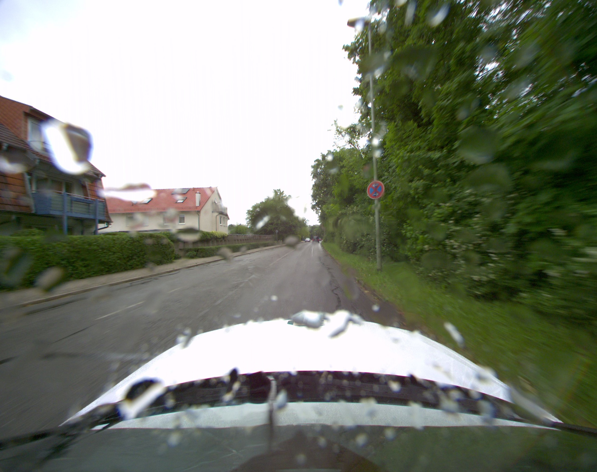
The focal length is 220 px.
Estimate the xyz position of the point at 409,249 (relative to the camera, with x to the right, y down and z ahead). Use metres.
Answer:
(3.19, 0.42, 6.65)

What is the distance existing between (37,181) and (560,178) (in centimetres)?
2019

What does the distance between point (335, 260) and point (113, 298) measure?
10.4 meters

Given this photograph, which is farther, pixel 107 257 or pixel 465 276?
pixel 107 257

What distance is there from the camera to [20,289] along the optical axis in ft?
24.4

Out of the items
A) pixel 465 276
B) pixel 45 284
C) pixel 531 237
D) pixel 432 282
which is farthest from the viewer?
pixel 45 284

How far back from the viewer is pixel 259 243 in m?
34.4

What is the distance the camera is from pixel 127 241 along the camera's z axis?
1197 cm

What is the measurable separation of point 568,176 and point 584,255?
1.90 metres

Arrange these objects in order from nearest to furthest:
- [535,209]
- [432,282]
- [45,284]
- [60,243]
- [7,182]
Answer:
1. [535,209]
2. [432,282]
3. [45,284]
4. [60,243]
5. [7,182]

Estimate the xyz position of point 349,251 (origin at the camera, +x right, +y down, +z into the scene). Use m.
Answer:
(3.05, 1.06, 14.52)

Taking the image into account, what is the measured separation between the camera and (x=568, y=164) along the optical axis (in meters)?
2.98

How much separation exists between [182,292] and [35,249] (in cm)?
651

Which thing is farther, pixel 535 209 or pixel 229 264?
pixel 229 264

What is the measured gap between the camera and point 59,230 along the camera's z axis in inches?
519

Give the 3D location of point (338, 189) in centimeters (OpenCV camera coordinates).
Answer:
(401, -507, 2512)

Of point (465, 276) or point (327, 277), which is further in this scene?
point (327, 277)

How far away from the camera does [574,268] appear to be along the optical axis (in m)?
2.25

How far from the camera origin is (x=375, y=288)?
5.82 meters

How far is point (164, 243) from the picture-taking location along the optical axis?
46.5 feet

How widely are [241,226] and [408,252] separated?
218 ft

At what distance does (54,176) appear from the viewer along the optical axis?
1278cm

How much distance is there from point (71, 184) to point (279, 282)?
613 inches
